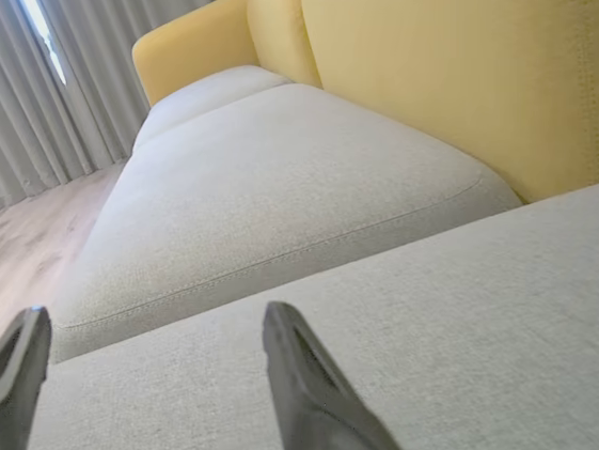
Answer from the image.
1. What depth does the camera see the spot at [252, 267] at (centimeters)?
57.2 cm.
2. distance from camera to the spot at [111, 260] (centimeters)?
64.9 cm.
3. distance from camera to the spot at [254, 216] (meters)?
0.632 m.
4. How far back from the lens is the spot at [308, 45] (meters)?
1.596 m.
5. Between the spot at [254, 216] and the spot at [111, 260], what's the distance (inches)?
7.6 in.
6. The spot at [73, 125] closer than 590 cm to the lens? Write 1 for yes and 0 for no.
1
